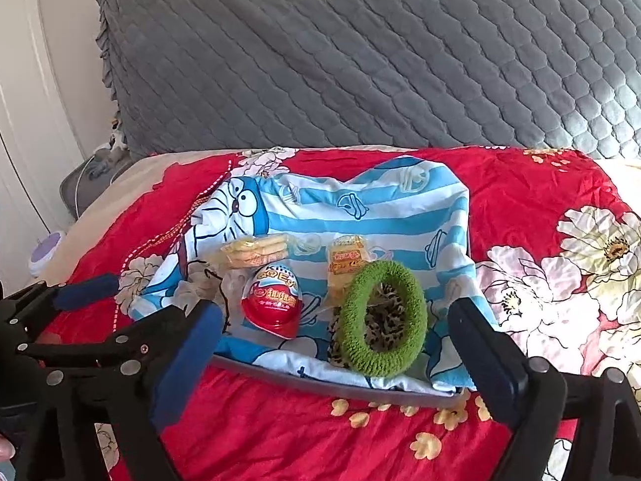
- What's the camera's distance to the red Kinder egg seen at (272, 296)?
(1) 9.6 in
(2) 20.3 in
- 1
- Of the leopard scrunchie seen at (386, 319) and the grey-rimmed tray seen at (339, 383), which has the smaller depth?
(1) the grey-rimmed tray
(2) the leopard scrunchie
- 1
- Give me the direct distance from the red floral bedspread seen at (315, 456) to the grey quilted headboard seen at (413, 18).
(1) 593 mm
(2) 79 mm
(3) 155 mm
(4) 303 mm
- 1
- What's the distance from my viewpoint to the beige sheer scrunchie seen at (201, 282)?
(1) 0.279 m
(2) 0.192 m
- 1
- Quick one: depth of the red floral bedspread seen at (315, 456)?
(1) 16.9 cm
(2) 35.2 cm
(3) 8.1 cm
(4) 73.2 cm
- 1
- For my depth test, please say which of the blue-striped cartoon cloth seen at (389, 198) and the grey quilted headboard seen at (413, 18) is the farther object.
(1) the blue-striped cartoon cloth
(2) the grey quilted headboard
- 2
